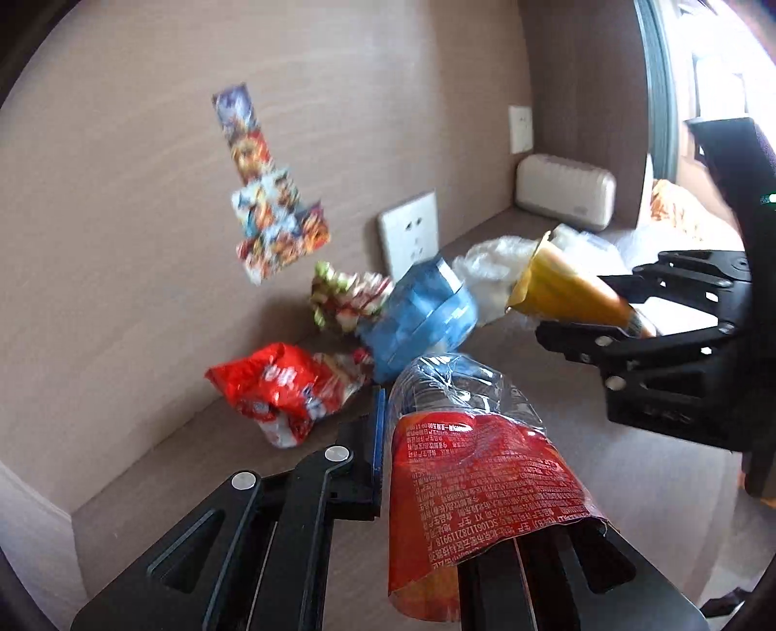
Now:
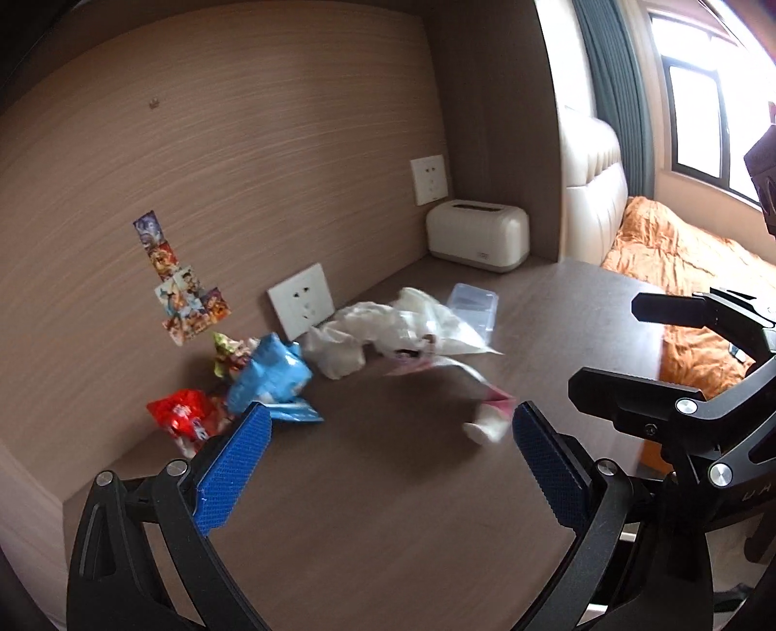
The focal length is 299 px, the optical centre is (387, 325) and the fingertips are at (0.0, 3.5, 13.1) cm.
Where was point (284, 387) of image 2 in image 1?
[459, 331]
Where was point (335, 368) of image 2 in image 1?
[483, 312]
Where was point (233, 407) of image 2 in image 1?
[383, 363]
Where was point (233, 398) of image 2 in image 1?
[383, 350]
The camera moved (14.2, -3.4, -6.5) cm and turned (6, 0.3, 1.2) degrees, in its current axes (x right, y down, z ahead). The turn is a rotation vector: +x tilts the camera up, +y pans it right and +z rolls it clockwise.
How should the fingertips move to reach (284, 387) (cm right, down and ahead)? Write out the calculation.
Same point in image 1: (459, 331)
Lens distortion: small
With the camera's turn undone = (459, 331) rotated by (-6, -0.3, -1.2) degrees = (458, 361)
Shift in x = 458 - 284 = 174 px
Pixels from centre = 458 - 387 = 71 px
Depth = (focal length · move right - pixels from centre · move ahead) / shift = (299 · 14.2 - 71 · (-6.5)) / 174 = (4245.8 - (-461.5)) / 174 = 4707.3 / 174 = 27.1 cm
Right of the camera ≈ -9.9 cm
Down from the camera ≈ 6.0 cm
From the fingertips = (right, down, depth) - fingertips = (-9.9, 6.0, 27.1) - (0.0, 3.5, 13.1) = (-9.9, 2.5, 14.0) cm
Is that point where the fingertips would close? no
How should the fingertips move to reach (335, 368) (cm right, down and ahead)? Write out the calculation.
Same point in image 1: (483, 312)
Lens distortion: small
With the camera's turn undone = (483, 312) rotated by (-6, -0.3, -1.2) degrees = (481, 341)
Shift in x = 481 - 335 = 146 px
Pixels from centre = 481 - 387 = 94 px
Depth = (focal length · move right - pixels from centre · move ahead) / shift = (299 · 14.2 - 94 · (-6.5)) / 146 = (4245.8 - (-611)) / 146 = 4856.8 / 146 = 33.3 cm
Right of the camera ≈ -5.9 cm
Down from the camera ≈ 4.9 cm
From the fingertips = (right, down, depth) - fingertips = (-5.9, 4.9, 33.3) - (0.0, 3.5, 13.1) = (-5.9, 1.4, 20.2) cm
Is that point where the fingertips would close? no
